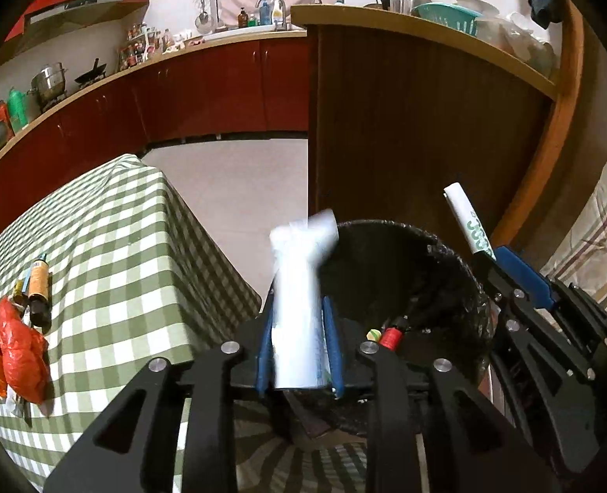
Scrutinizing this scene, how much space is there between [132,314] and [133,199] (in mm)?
145

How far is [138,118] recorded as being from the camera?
138.2 centimetres

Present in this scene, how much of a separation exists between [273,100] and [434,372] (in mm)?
1654

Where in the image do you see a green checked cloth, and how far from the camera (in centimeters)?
[118,245], 16.3 centimeters

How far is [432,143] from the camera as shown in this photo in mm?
419

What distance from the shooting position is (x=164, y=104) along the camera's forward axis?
4.422ft

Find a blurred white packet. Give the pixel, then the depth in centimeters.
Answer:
[297, 303], 9.8 centimeters

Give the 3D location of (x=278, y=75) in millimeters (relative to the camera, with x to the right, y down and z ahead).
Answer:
(-156, -1059, 1224)

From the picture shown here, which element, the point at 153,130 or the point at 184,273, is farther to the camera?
the point at 153,130

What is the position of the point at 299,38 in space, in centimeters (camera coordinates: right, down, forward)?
(-2.1, -121.4, 101.7)

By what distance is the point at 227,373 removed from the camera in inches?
2.60

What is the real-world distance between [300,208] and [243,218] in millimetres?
269

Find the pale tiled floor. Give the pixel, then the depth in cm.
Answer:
(239,178), 129.4 cm

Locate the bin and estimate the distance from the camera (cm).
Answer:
[450,264], 23.7 cm

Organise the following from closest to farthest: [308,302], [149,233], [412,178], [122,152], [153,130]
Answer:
[308,302]
[149,233]
[412,178]
[122,152]
[153,130]

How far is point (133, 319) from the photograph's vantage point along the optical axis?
0.400 feet

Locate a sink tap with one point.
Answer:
(283, 9)

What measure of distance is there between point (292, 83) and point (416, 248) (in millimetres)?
1448

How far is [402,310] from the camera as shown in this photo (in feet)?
0.960

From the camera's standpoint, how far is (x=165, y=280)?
0.467 feet

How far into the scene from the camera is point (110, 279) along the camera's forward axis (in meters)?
0.139

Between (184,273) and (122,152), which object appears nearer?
(184,273)
